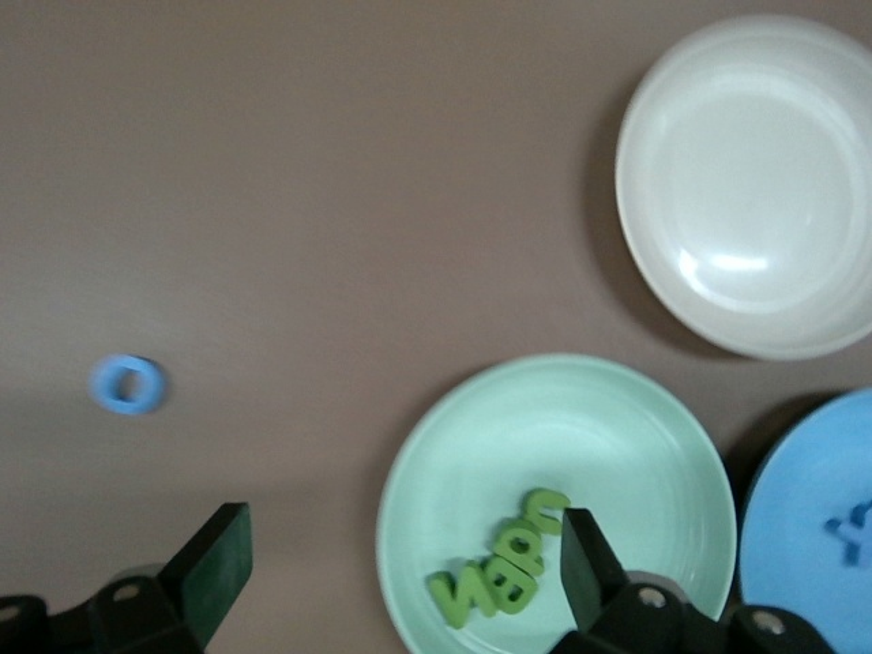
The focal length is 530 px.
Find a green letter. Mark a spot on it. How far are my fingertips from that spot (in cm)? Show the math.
Where the fingertips would meet: pixel (407, 532), depth ~ 16.4 cm
Green letter: pixel (453, 598), depth ~ 28.6 cm
Ahead = object depth - fingertip depth = 28.6 - 16.4 = 12.2 cm
Right of the fingertips ~ 1.7 cm
Down from the fingertips ~ 8.2 cm
Distance = sqrt(ahead**2 + right**2 + down**2) = sqrt(12.2**2 + 1.7**2 + 8.2**2) = 14.8 cm
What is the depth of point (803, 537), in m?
0.301
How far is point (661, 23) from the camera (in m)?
0.321
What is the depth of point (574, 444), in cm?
30.2
